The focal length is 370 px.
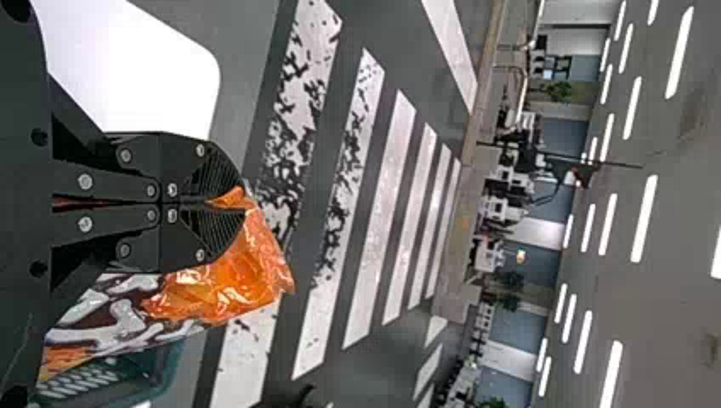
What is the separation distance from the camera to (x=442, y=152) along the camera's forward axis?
15.993ft

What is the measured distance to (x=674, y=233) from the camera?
4074 mm

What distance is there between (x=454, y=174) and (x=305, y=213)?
410.7 cm

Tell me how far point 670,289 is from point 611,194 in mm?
4204

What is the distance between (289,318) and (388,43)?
2.067m

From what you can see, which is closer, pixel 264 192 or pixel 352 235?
pixel 264 192

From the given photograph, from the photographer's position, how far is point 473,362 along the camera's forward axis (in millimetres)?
12558

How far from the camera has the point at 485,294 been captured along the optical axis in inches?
519.42

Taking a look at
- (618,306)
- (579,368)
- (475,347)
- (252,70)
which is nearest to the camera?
(252,70)

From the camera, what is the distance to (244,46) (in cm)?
152.1

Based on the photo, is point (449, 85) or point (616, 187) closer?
point (449, 85)

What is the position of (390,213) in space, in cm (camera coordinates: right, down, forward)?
(27.8, 10.4, 348.7)

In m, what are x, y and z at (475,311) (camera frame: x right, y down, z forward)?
(3.995, 3.833, 12.834)

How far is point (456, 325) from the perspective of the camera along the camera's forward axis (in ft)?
32.133

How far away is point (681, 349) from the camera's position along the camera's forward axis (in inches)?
132.82

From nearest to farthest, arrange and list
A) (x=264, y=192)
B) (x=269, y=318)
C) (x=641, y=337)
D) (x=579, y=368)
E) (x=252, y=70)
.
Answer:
1. (x=252, y=70)
2. (x=264, y=192)
3. (x=269, y=318)
4. (x=641, y=337)
5. (x=579, y=368)

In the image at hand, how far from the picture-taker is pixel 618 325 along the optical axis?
533.0 cm

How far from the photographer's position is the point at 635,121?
22.298ft

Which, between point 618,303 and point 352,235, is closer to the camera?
point 352,235

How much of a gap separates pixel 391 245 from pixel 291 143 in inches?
81.34

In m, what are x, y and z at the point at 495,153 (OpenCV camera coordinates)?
(2.286, -0.822, 6.239)

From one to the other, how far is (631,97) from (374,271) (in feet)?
23.619

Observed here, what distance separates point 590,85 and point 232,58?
46.390 ft
